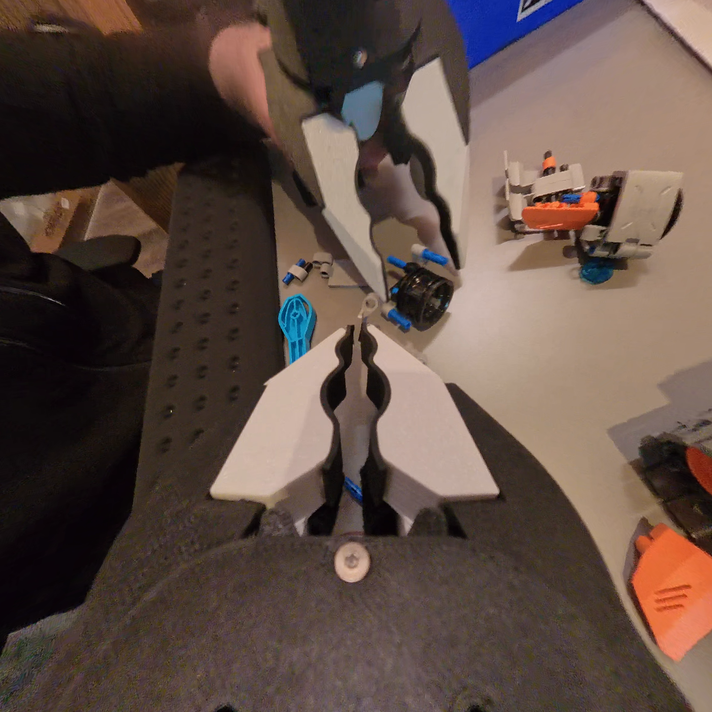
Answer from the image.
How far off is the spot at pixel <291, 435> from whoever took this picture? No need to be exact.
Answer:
8 cm.
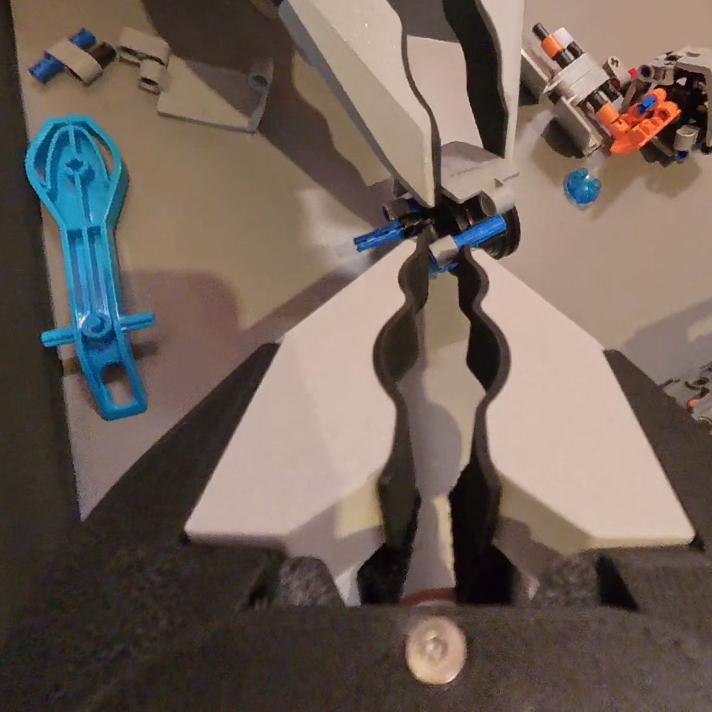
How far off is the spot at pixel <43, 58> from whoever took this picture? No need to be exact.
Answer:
19 cm.
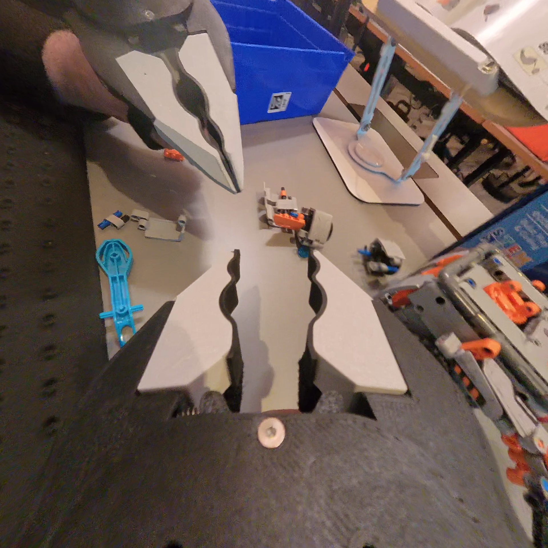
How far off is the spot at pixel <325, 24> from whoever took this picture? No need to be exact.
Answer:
209 cm.
